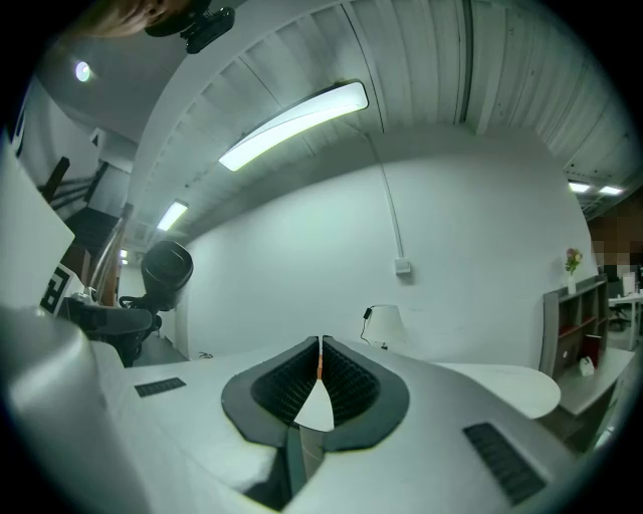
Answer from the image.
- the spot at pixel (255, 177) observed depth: 160.9 cm
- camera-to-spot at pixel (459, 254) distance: 71.6 cm
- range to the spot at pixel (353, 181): 112.5 cm
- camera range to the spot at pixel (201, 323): 167.1 cm
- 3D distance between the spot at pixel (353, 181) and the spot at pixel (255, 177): 120.2 cm
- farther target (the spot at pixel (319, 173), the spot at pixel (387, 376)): the spot at pixel (319, 173)
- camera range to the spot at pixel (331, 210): 115.2 cm
